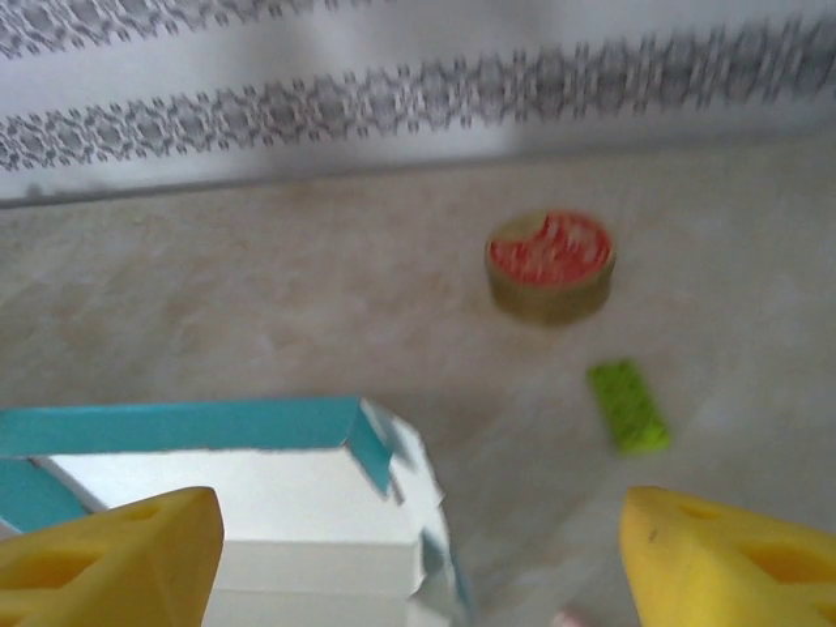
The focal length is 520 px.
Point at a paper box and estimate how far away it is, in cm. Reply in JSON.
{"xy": [323, 482], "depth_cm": 24.4}
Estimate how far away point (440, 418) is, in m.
0.35
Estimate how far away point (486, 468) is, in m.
0.32
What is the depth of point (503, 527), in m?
0.29
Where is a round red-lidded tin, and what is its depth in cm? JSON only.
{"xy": [550, 260], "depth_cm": 38.3}
